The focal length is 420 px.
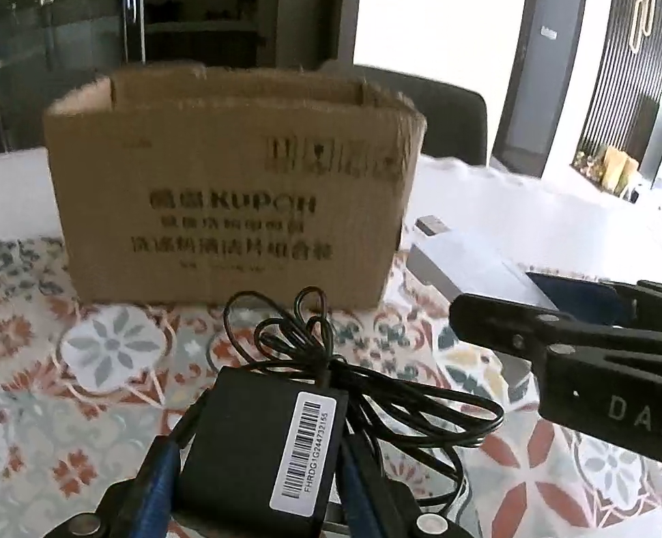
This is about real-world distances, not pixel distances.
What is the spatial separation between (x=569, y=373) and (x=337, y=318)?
0.761 ft

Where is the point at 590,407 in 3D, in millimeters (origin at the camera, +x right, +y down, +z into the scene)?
(65, 30, 84)

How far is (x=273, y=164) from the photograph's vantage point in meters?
0.240

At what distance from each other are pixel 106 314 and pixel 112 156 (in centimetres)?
12.4

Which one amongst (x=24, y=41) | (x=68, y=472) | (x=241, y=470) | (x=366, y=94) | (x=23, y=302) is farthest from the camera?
(x=24, y=41)

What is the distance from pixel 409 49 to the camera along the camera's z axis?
1301 millimetres

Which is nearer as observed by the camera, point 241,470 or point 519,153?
point 241,470

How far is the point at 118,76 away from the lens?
12.11 inches

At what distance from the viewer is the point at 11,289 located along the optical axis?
0.932 ft

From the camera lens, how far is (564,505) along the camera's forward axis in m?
0.209

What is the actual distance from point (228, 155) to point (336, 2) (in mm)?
1337

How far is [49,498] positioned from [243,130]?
0.231m

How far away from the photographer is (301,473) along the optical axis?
10.0 cm

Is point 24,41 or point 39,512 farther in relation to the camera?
point 24,41

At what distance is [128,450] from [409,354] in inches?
7.85

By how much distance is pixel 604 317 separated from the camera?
0.156 m

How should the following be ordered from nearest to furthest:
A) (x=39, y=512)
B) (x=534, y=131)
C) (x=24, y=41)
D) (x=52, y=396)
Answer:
(x=39, y=512) < (x=52, y=396) < (x=24, y=41) < (x=534, y=131)

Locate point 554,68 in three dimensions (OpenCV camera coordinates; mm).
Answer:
(1837, -1654, 2752)

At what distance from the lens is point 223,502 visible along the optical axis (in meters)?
0.092

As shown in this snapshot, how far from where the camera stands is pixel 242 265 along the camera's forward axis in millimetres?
280

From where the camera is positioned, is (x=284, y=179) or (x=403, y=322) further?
(x=403, y=322)

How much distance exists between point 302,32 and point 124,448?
1585 millimetres

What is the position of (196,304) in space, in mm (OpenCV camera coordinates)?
(-100, 25, 301)
